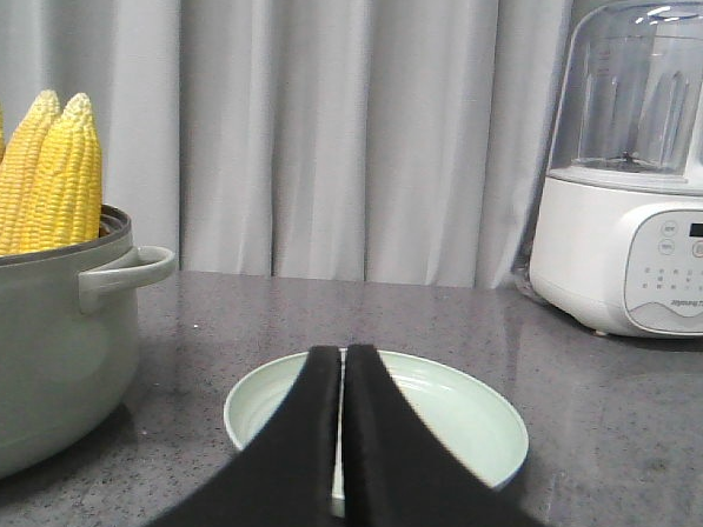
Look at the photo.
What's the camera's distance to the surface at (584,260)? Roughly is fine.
65cm.
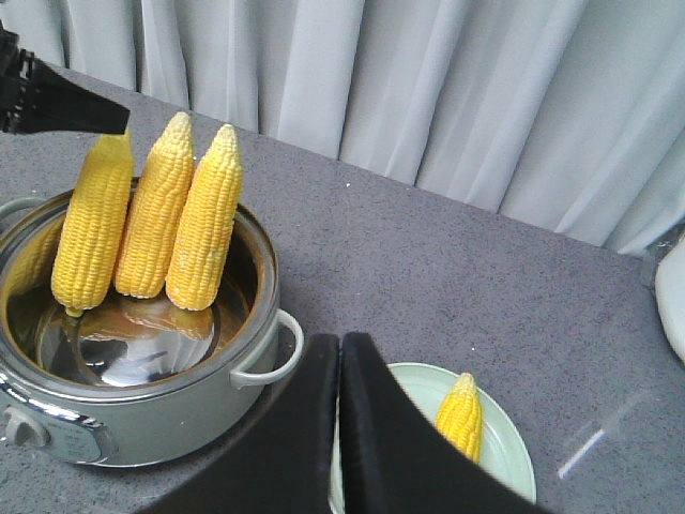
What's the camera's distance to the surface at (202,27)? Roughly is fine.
76cm.
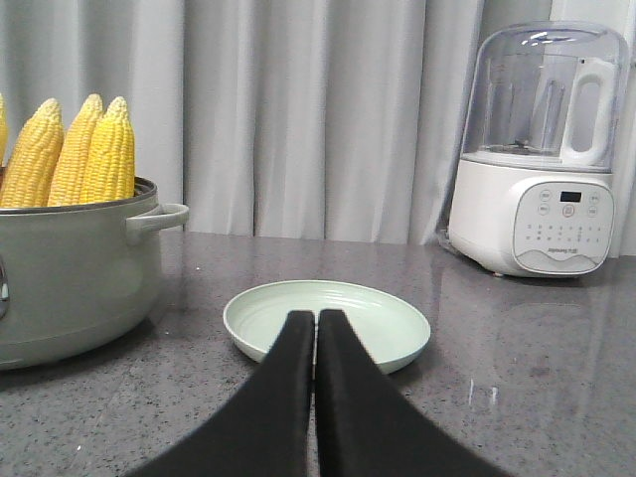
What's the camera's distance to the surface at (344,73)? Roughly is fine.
84cm.
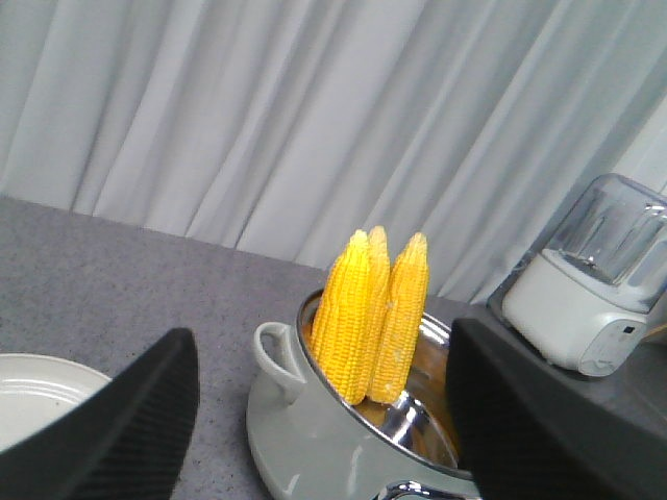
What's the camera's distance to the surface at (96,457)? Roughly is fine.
7cm.
